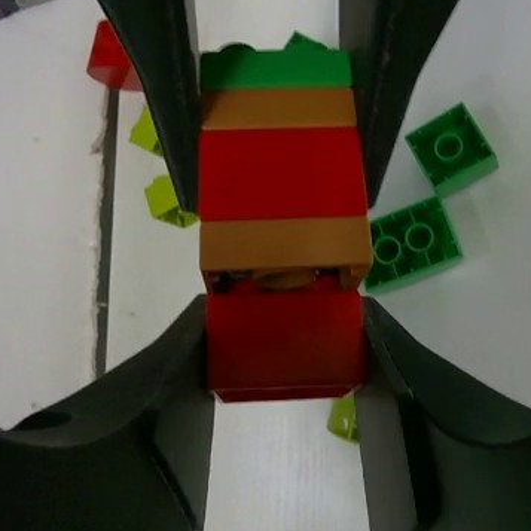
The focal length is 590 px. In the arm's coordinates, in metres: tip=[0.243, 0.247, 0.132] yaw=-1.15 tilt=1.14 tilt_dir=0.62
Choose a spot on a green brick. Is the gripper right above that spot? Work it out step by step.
Green brick: pixel (452, 150)
Where the gripper would land: (285, 313)
Gap right in the picture ≈ 0.028 m
Gap up in the picture ≈ 0.087 m
Picture right, in the arm's axes = (cos(yaw), sin(yaw)) = (cos(-1.15), sin(-1.15)) = (0.408, -0.913)
Picture up, in the arm's axes = (-sin(yaw), cos(yaw)) = (0.913, 0.408)
Move = gap right · picture right + gap up · picture up = 0.028 · (0.408, -0.913) + 0.087 · (0.913, 0.408) = (0.091, 0.010) m
Target = tip + move = (0.243, 0.247) + (0.091, 0.010) = (0.334, 0.257) m
Length of the move = √(0.091² + 0.010²) = 0.092 m
Lined up (within 0.02 m)? 0.092 ≥ 0.02, so no
